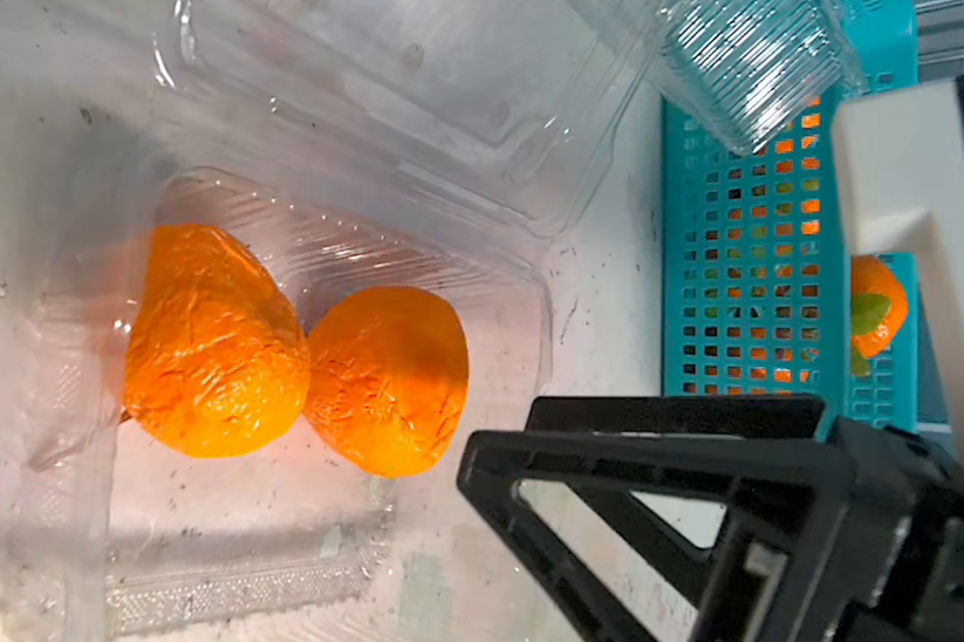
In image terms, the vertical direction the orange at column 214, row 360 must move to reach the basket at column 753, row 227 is up.
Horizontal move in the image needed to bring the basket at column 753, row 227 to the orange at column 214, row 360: left.
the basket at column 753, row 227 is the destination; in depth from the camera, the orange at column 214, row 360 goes farther
